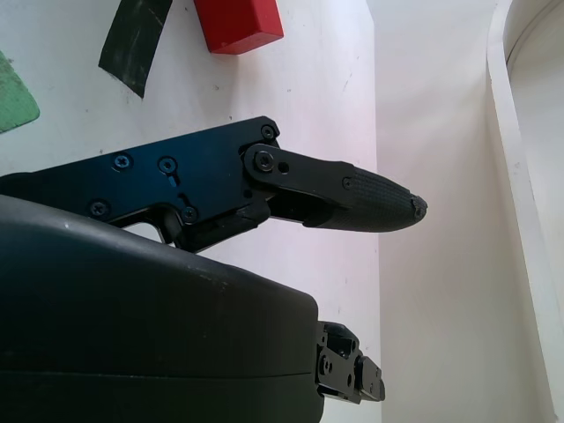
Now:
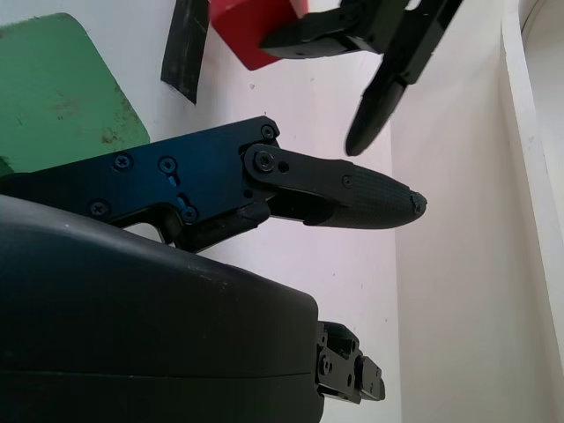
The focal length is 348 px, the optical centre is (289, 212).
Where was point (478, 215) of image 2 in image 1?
[464, 241]
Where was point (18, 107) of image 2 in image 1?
out of view
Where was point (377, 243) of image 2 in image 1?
[357, 266]
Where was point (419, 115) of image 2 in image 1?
[406, 139]
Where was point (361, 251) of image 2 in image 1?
[339, 273]
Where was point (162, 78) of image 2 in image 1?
[101, 65]
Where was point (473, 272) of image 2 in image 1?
[460, 300]
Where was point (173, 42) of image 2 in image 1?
[118, 29]
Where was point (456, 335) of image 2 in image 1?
[441, 366]
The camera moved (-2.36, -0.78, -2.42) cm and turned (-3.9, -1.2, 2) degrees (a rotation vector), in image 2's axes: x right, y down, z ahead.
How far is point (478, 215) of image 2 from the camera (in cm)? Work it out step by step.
Match in image 1: (464, 241)
Lens distortion: small
Without the rotation = (464, 241) rotated by (3.9, 1.2, -2) degrees = (473, 211)
Shift in x = 473 - 478 = -5 px, too small to triangulate
Depth ~ 83.6 cm
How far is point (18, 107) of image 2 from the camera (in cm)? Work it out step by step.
Match in image 1: out of view, so can't triangulate
Depth ~ 9.1 cm
